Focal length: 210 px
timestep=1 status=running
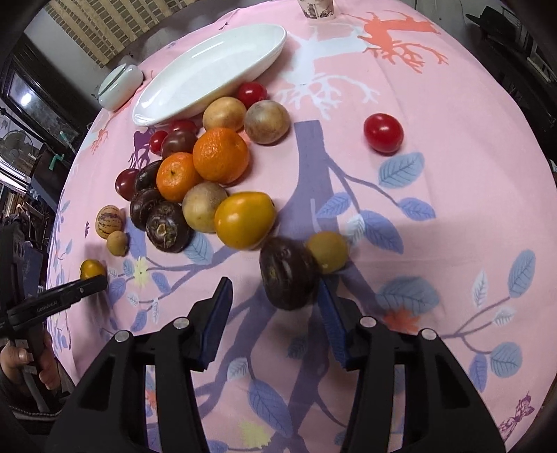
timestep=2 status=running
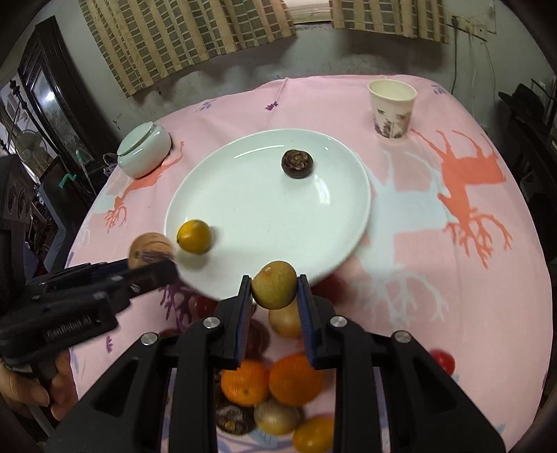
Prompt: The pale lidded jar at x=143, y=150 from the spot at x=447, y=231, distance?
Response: about 20.9 inches

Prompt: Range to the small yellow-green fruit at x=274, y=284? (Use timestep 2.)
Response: about 4.3 inches

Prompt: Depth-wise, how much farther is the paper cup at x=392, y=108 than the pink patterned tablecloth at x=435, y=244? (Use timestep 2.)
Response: about 1.4 inches

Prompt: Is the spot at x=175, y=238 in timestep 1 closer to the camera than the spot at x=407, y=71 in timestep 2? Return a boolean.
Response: true

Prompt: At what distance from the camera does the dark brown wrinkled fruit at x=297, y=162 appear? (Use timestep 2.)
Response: about 10.4 inches

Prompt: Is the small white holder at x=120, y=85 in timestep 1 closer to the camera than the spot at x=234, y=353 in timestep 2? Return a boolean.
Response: false

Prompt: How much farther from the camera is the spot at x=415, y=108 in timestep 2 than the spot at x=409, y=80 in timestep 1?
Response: 6.0 inches

